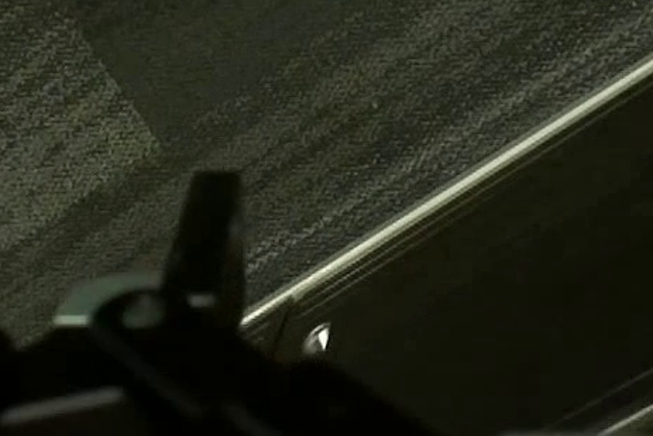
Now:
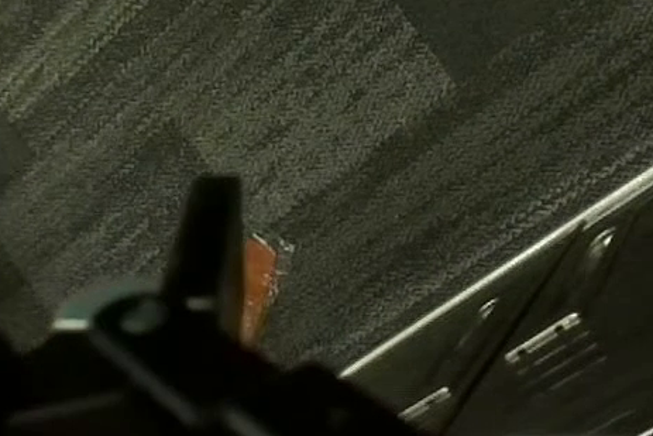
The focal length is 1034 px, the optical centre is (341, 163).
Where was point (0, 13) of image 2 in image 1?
out of view
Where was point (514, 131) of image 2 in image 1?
hidden
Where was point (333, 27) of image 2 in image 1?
[30, 78]
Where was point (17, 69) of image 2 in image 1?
out of view
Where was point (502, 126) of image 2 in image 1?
hidden
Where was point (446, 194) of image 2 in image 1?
[147, 251]
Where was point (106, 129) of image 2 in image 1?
out of view
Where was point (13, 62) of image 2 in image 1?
out of view
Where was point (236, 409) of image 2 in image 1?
on the gripper
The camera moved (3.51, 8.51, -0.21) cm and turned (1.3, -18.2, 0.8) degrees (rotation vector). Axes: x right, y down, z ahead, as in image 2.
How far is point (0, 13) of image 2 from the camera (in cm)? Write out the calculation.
Same point in image 1: out of view, so can't triangulate
Depth by eye ≈ 126.0 cm
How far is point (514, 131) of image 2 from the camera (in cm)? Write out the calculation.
Same point in image 1: hidden, so can't triangulate
Depth by eye ≈ 104.3 cm
